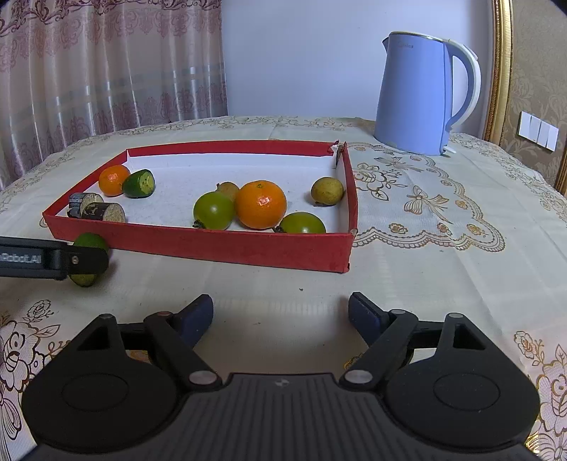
(1) Always grabbing the rightmost remaining item in view, which of the yellowish fruit at (x=327, y=191) or the green tomato at (x=213, y=210) gets picked second?
Solution: the green tomato
(2) A robot computes the horizontal offset from the yellowish fruit at (x=327, y=191) to the green tomato at (x=213, y=210) in image pixels, with x increasing rightward. Is that offset negative or positive?
Solution: negative
